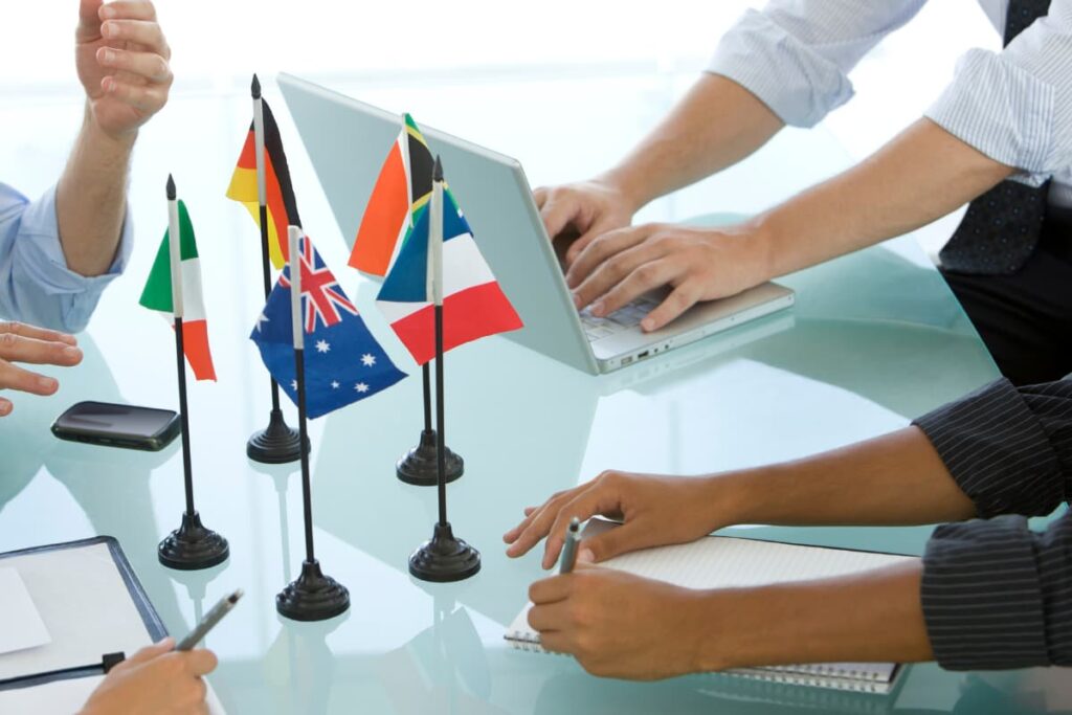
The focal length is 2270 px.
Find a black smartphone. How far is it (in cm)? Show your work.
Position in the image: (118, 426)
Edges: (52, 422), (180, 429)
Apparent span = √((180 − 52)² + (429 − 422)²) = 128 px
Real span ≈ 9.8 cm
Depth = focal length × real span / apparent span = 2270 × 9.8 / 128 = 173.8 cm
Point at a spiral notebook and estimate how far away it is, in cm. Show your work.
Position in the image: (750, 574)
Edges: (528, 606), (900, 667)
Apparent span = √((900 − 528)² + (667 − 606)²) = 377 px
Real span ≈ 25.4 cm
Depth = focal length × real span / apparent span = 2270 × 25.4 / 377 = 152.9 cm
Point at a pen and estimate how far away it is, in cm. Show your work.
Position in the image: (209, 621)
Edges: (176, 650), (241, 589)
Apparent span = √((241 − 176)² + (650 − 589)²) = 89 px
Real span ≈ 5.2 cm
Depth = focal length × real span / apparent span = 2270 × 5.2 / 89 = 132.6 cm
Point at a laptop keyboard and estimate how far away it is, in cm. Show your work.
Position in the image: (617, 319)
Edges: (584, 330), (659, 304)
Apparent span = √((659 − 584)² + (330 − 304)²) = 79 px
Real span ≈ 6.7 cm
Depth = focal length × real span / apparent span = 2270 × 6.7 / 79 = 192.5 cm
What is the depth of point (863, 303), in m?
1.98
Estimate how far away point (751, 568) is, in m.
1.53
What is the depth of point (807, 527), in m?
1.62
